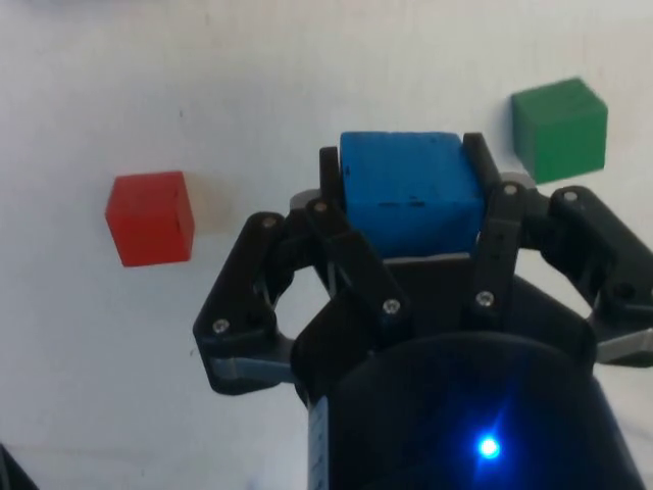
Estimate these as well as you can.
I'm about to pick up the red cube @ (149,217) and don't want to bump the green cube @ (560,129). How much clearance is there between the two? Approx. 9.6 in.
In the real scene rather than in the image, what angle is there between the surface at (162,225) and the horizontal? Approx. 5°.
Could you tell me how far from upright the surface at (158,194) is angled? Approx. 3°.
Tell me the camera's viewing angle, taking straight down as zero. Approx. 38°.
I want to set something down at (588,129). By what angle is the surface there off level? Approx. 3°.
